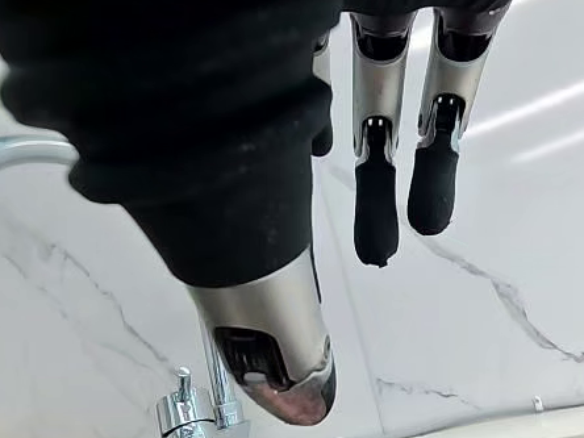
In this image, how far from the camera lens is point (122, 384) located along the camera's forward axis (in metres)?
0.535

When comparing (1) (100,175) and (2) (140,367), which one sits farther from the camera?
(2) (140,367)

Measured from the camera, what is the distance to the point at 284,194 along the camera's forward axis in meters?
0.055

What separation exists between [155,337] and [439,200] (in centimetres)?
46.6

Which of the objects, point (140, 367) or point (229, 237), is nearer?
point (229, 237)

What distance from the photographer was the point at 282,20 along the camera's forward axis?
4.6 centimetres

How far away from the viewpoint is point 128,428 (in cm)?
53.2

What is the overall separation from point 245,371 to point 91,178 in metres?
0.045

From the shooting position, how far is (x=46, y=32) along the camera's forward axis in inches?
1.69

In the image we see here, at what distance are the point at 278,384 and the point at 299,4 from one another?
6.5cm

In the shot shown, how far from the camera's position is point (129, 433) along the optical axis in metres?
0.531

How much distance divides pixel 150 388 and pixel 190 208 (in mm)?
548

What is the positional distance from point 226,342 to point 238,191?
0.035 metres

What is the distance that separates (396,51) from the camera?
0.124 metres

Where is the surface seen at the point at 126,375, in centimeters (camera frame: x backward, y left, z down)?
(-53.3, 21.8, 20.8)

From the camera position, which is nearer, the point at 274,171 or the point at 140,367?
the point at 274,171

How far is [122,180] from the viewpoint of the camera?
50 millimetres

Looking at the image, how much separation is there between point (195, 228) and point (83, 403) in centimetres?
62.4

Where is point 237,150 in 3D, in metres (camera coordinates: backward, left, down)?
(-0.048, 0.006, -0.008)

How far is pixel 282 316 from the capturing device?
0.219 ft

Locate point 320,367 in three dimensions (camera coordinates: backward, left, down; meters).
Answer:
(-0.081, -0.006, 0.031)
